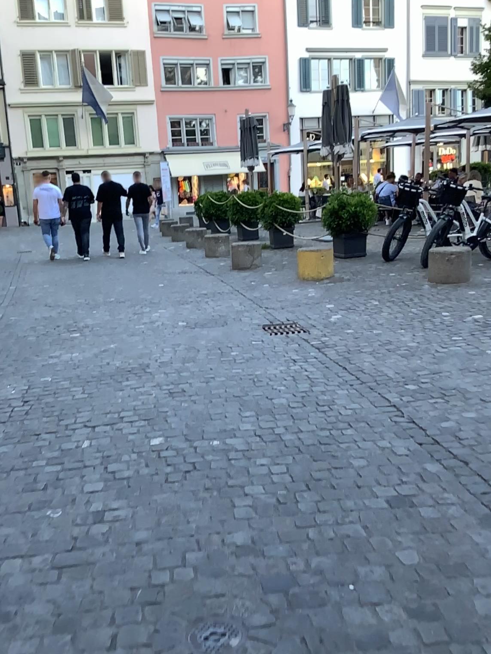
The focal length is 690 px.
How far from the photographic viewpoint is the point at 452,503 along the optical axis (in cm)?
274

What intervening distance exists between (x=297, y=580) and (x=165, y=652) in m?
0.51

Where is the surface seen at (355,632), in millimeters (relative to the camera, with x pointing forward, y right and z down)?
(1944, 310, 863)

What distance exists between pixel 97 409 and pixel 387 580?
8.02 feet

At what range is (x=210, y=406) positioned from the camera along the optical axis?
4.15 metres

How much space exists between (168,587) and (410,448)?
1.57 m

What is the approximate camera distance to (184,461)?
3.29 metres

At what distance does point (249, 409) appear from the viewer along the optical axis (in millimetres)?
4056

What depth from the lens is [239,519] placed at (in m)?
2.66

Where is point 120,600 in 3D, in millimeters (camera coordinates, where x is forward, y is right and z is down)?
(2148, -395, 864)

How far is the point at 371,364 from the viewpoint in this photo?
4912mm

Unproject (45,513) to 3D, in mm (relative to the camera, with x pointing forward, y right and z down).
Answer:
(2804, -825, 772)

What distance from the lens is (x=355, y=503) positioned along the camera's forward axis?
276cm

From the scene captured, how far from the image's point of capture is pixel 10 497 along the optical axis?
118 inches

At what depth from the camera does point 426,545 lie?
2.41 m
